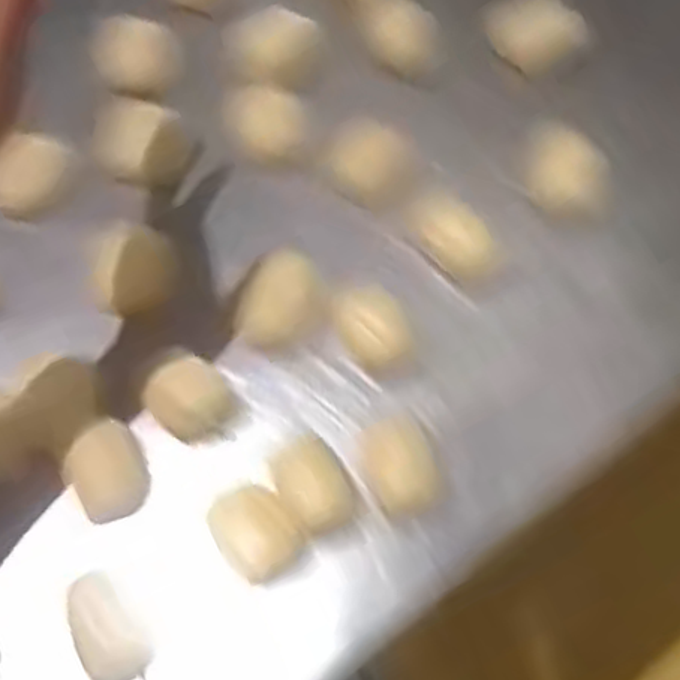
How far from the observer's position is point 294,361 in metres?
0.622

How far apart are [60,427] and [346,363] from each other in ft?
0.591

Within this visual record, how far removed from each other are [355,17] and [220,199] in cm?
16.9

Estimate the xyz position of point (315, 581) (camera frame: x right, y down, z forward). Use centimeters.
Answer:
(-1.4, 14.5, 58.3)

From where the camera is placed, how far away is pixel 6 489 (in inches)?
23.50

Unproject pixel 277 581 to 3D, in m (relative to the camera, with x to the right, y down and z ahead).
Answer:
(-0.037, 0.145, 0.584)

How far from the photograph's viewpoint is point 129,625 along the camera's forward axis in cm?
54.7

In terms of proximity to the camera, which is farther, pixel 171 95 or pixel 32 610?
pixel 171 95

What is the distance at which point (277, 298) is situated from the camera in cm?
63.3

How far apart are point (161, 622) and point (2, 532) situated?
4.25 inches

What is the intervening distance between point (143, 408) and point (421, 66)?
316mm

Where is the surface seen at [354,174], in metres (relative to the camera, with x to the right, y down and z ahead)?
(0.010, -0.112, 0.649)

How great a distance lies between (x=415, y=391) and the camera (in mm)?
614

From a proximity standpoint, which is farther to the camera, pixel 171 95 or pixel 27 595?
pixel 171 95

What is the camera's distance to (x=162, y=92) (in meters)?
0.689

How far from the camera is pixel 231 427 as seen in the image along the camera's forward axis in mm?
613

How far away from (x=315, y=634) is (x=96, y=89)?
1.298 ft

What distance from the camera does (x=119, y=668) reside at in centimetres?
54.6

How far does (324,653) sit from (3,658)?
18.3 cm

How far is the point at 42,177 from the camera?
0.678m

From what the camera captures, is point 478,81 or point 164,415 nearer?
point 164,415
